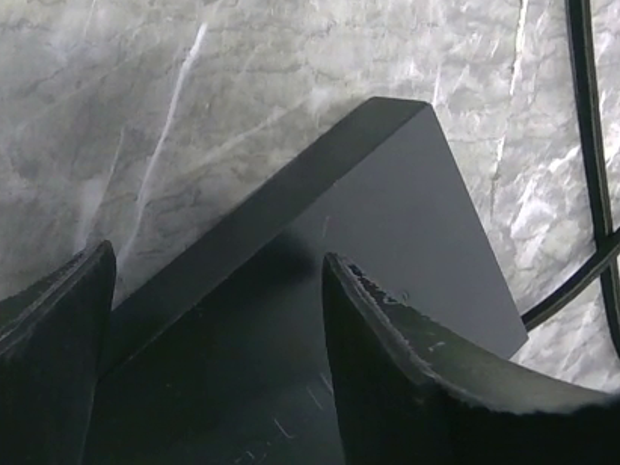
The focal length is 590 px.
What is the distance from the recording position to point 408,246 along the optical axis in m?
0.17

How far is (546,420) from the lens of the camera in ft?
0.15

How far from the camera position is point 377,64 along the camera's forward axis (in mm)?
184

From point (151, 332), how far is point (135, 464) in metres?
0.03

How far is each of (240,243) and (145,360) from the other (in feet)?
0.12

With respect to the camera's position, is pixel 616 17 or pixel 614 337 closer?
pixel 616 17

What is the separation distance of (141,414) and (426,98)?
5.15 inches

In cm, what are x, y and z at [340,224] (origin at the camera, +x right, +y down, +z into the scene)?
(0.7, -0.2, 15.4)

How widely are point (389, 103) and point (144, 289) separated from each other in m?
0.09

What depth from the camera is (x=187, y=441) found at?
147 millimetres

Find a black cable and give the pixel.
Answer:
[583,55]

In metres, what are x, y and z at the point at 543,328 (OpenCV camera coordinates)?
(0.097, 0.040, 0.262)

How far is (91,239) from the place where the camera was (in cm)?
14.9

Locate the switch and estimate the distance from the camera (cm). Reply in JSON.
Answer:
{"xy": [364, 236], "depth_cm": 15.9}

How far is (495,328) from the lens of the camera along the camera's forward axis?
19.4 cm

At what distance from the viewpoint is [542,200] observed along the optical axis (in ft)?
0.79

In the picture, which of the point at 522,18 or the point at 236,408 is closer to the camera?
the point at 236,408

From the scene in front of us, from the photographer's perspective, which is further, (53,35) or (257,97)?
(257,97)

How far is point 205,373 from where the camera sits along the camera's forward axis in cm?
14.5
